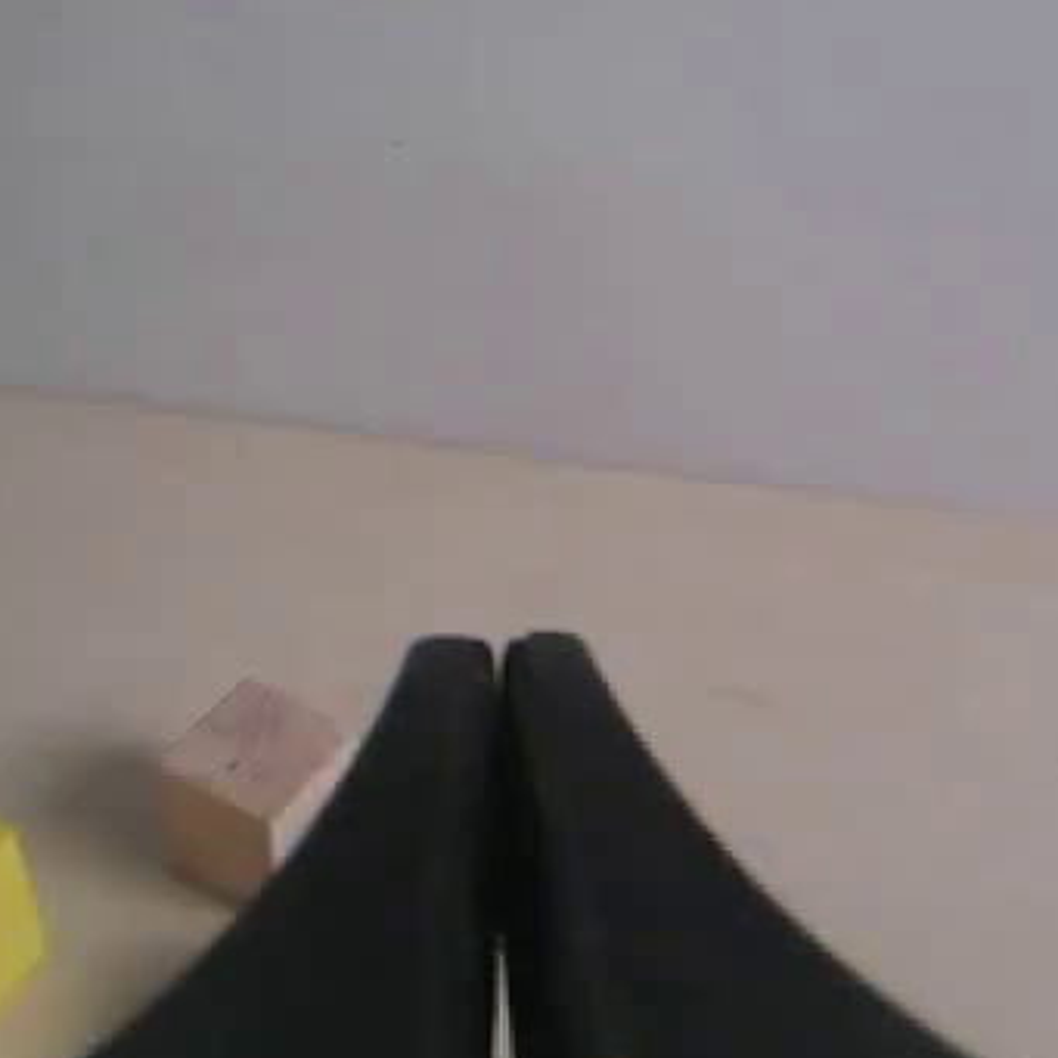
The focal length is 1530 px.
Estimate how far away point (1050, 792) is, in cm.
56.6
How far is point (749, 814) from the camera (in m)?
0.56
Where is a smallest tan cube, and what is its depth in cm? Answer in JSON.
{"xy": [252, 771], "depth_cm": 51.3}
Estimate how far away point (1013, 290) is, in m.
0.64
